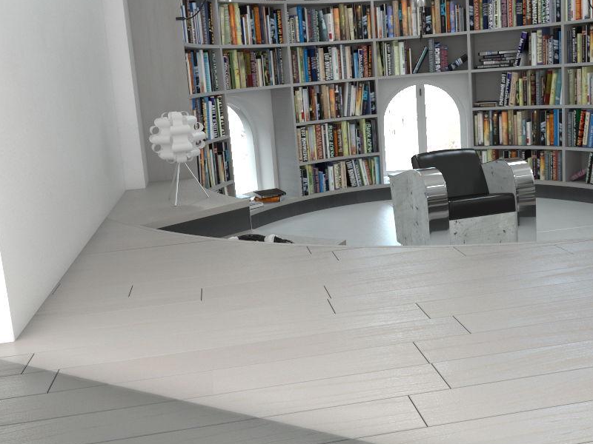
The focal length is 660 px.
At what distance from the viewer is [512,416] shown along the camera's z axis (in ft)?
4.29

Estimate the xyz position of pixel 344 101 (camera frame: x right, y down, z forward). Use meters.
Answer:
(0.49, -1.22, 6.61)

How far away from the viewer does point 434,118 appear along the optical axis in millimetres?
32071

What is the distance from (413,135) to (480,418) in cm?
3149

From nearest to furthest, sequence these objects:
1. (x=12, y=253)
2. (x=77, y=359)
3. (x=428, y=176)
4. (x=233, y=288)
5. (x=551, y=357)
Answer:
1. (x=551, y=357)
2. (x=77, y=359)
3. (x=12, y=253)
4. (x=233, y=288)
5. (x=428, y=176)

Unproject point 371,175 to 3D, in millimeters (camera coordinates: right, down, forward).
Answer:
(789, -494, 6847)

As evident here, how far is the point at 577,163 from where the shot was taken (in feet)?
20.5

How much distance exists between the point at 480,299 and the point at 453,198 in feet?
9.31

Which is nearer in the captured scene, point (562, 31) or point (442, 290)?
point (442, 290)

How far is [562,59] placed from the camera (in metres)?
5.88

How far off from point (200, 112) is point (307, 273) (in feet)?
10.4

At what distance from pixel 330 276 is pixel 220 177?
3.49 meters

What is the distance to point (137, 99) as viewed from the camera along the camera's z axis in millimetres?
4509

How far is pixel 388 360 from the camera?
1.60m

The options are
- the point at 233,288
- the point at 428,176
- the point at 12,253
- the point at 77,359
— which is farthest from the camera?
the point at 428,176

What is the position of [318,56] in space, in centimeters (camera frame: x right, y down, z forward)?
(22, -164, 644)

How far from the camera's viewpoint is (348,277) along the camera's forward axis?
2247 millimetres

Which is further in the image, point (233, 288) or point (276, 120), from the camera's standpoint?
point (276, 120)

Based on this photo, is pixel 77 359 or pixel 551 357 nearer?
pixel 551 357

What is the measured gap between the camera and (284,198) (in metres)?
6.46

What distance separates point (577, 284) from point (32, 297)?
1706mm

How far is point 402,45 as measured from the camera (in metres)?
6.53

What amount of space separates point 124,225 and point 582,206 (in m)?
4.26
